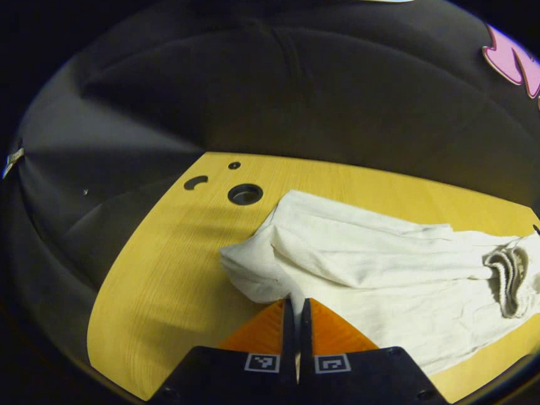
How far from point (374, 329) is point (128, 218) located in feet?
1.71

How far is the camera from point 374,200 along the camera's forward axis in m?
0.28

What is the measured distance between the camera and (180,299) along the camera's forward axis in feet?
0.56

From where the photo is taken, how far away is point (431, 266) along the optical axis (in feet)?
0.54

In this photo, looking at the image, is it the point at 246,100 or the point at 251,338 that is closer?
the point at 251,338

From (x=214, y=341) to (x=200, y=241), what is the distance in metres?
0.13

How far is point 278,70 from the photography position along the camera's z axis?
218 mm

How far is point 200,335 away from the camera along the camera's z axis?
0.14 metres

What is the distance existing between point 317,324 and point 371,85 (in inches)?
11.90

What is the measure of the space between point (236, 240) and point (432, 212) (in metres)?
0.31

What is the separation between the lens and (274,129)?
0.32 m

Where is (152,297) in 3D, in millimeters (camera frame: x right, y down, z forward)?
(-133, 111, 168)

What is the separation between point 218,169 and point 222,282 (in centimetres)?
23.9

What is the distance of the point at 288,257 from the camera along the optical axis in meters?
0.19

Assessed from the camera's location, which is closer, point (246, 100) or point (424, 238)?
point (424, 238)

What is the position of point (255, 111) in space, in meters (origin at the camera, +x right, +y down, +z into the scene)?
(-0.027, -0.162, 0.289)

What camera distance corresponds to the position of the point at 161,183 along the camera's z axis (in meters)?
0.41

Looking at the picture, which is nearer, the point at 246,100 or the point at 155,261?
the point at 155,261

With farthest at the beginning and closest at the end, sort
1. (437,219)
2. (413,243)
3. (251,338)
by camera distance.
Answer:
(437,219), (413,243), (251,338)

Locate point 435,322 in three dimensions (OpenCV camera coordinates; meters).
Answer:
(0.166, 0.141, 0.117)

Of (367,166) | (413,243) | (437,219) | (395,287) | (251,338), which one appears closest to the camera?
(251,338)

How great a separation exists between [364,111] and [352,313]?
0.968 feet

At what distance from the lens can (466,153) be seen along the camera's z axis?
227 millimetres
